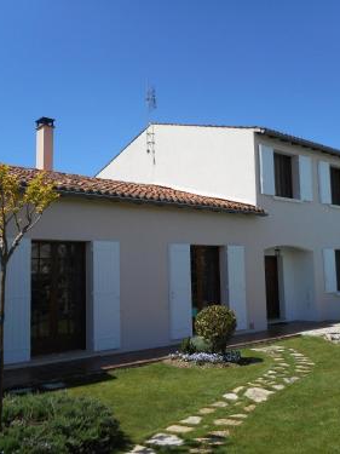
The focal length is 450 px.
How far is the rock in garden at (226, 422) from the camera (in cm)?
544.5
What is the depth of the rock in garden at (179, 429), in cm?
519.5
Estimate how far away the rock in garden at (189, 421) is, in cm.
549.6
